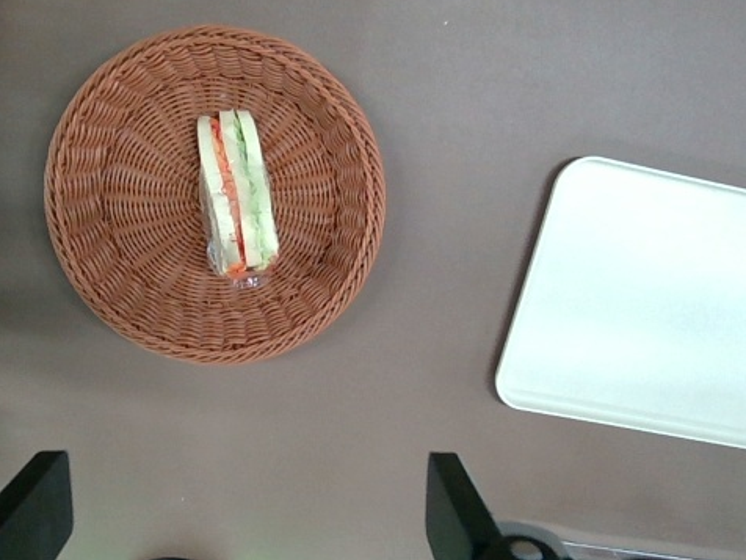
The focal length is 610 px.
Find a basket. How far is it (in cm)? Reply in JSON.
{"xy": [105, 195], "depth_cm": 57.1}
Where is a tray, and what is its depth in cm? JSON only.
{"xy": [657, 298], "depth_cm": 61.7}
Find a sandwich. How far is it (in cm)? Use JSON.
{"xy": [235, 189], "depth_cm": 49.8}
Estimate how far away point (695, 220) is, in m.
0.598
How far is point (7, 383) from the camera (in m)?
0.620
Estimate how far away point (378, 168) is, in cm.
52.4
